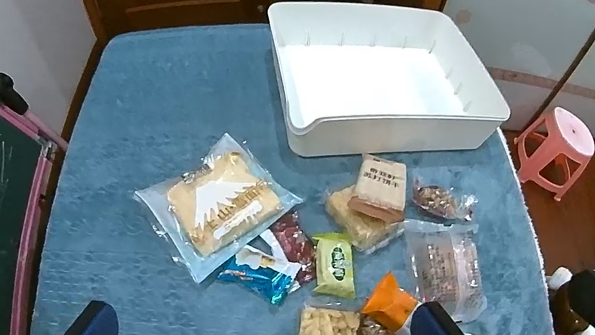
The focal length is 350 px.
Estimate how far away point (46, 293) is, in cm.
36.3
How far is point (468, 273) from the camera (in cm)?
33.5
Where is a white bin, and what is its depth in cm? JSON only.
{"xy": [369, 79], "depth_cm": 50.4}
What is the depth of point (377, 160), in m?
0.423
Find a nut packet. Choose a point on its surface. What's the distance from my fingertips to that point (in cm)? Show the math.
Where the fingertips would meet: at (258, 296), depth ≈ 13.1 cm
Nut packet: at (334, 247), depth ≈ 37.1 cm
Ahead = object depth - fingertip depth = 37.1 - 13.1 = 24.0 cm
Right of the fingertips ≈ 8.1 cm
Down from the fingertips ≈ 1.2 cm
Distance = √(ahead² + right² + down²) = √(24.0² + 8.1² + 1.2²) = 25.4 cm
